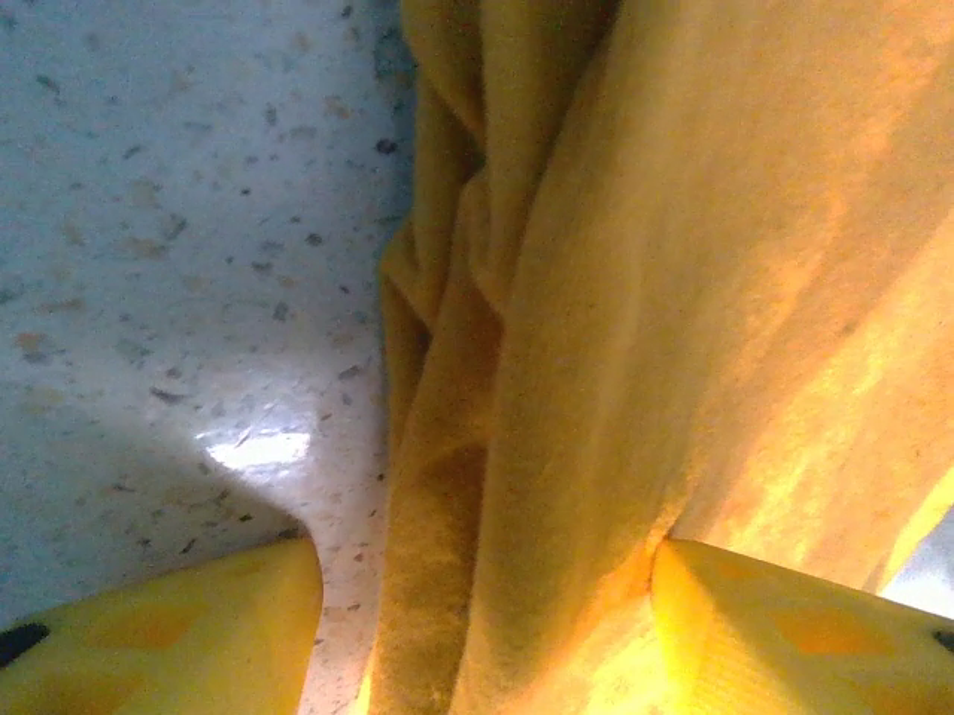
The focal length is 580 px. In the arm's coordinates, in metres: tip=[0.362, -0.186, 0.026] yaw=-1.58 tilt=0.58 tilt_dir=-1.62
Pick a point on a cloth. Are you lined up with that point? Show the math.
Cloth: at (710, 283)
Spot straight below the gripper: (484, 569)
Gap right in the picture ≈ 0.031 m
Gap up in the picture ≈ 0.046 m
Picture right, in the arm's axes = (cos(yaw), sin(yaw)) = (cos(-1.58), sin(-1.58)) = (-0.009, -1.000)
Picture up, in the arm's axes = (-sin(yaw), cos(yaw)) = (1.000, -0.009)
Move = gap right × picture right + gap up × picture up = 0.031 × (-0.009, -1.000) + 0.046 × (1.000, -0.009) = (0.046, -0.031) m
Target = tip + move = (0.362, -0.186) + (0.046, -0.031) = (0.408, -0.217) m
Length of the move = √(0.046² + (-0.031)²) = 0.055 m
Lined up (within 0.02 m)? 0.055 ≥ 0.02, so no
